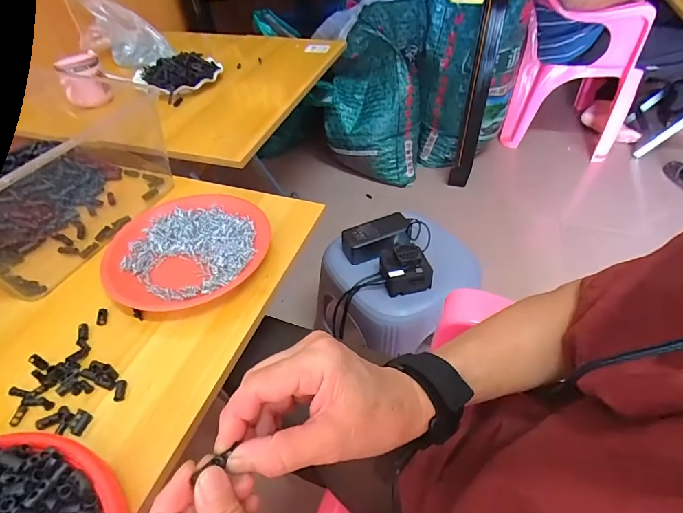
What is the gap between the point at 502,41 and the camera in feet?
3.695

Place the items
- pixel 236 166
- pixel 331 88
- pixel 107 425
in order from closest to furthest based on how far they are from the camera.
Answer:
pixel 107 425 → pixel 236 166 → pixel 331 88

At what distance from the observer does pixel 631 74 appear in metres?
1.293

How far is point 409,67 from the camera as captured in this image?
1341mm

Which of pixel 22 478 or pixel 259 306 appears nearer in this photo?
pixel 22 478

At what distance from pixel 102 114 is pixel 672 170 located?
5.771 feet

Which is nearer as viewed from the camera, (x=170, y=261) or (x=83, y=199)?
(x=170, y=261)

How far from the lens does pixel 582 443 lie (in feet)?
0.840

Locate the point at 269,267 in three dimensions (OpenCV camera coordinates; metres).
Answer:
(-0.088, 0.014, 0.474)

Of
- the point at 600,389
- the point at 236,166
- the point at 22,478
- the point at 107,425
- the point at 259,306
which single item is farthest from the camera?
the point at 236,166

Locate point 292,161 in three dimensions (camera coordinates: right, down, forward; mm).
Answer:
(-188, -362, 1486)

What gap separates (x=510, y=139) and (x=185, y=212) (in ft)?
4.673

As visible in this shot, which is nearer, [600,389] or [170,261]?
[600,389]

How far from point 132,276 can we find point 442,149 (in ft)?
4.111

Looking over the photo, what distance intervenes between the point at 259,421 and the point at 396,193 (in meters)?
1.247

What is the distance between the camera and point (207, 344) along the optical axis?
0.419 metres

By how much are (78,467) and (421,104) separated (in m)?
1.353

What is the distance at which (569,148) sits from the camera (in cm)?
148.9

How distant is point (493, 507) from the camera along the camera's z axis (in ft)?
0.858

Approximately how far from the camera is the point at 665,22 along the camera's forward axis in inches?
49.60

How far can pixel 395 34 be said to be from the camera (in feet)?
4.147

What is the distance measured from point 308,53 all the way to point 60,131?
0.610 meters

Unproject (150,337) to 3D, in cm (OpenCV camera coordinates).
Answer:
(-20.8, 8.8, 42.4)
